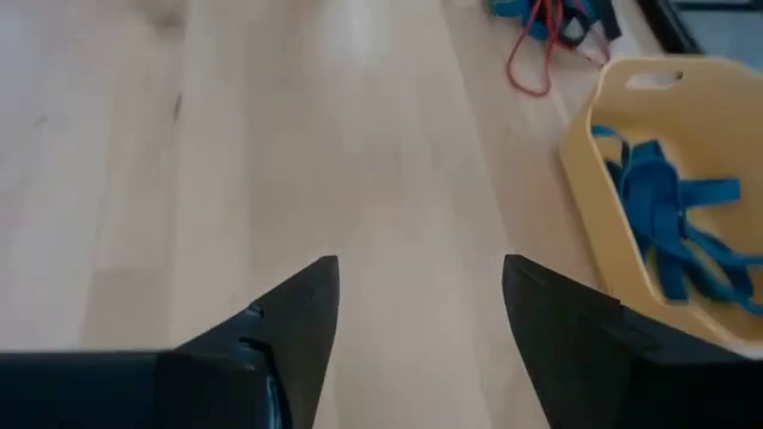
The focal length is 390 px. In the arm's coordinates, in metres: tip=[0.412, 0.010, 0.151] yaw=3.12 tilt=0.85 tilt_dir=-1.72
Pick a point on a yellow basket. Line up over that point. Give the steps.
Yellow basket: at (698, 112)
Going straight down, the gripper lands at: (364, 352)
Error right in the picture ≈ 0.267 m
Error up in the picture ≈ 0.185 m
Picture right, in the arm's axes = (cos(yaw), sin(yaw)) = (cos(3.12), sin(3.12)) = (-1.000, 0.022)
Picture up, in the arm's axes = (-sin(yaw), cos(yaw)) = (-0.022, -1.000)
Move = error right * picture right + error up * picture up = 0.267 * (-1.000, 0.022) + 0.185 * (-0.022, -1.000) = (-0.271, -0.179) m
New position = tip + move = (0.412, 0.010) + (-0.271, -0.179) = (0.141, -0.169) m
Length of the move = sqrt((-0.271)^2 + (-0.179)^2) = 0.325 m
Lined up before the move (within 0.02 m)? 0.325 >= 0.02, so no
